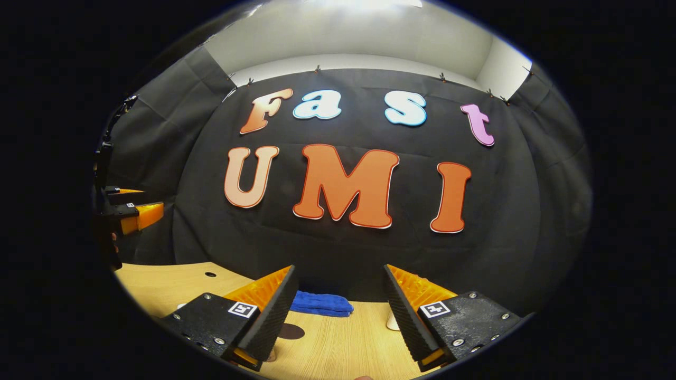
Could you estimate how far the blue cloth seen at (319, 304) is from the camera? about 42.6 cm
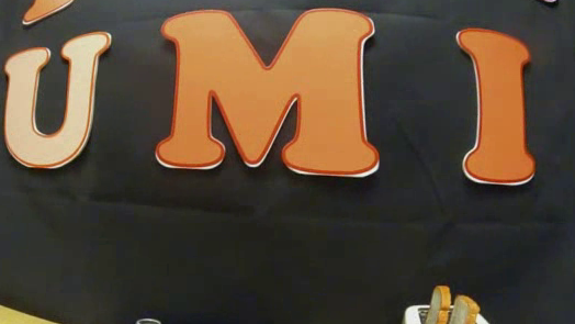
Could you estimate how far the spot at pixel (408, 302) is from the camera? about 47.4 cm
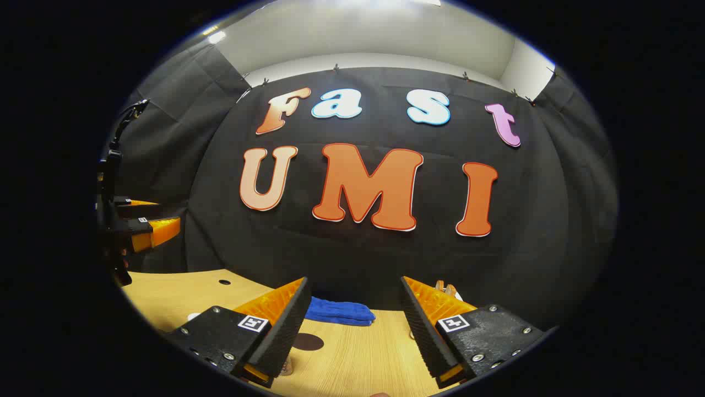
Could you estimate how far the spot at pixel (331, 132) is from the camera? about 61.1 cm
